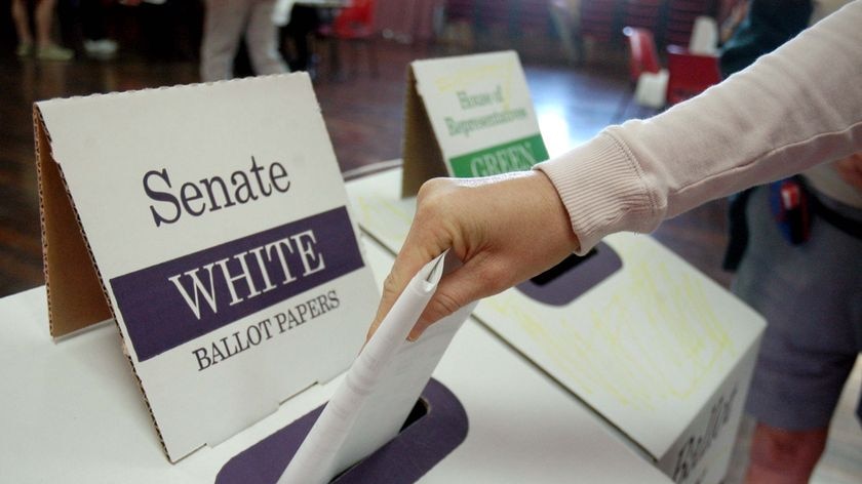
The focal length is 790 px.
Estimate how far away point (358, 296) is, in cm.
72.2
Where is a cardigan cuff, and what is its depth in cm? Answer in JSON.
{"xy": [602, 190], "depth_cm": 57.1}
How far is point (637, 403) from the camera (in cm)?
78.9
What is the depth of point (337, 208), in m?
0.717
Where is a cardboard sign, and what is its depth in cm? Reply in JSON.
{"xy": [203, 246], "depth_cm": 61.5}
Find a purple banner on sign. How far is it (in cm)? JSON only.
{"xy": [233, 281], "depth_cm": 62.9}
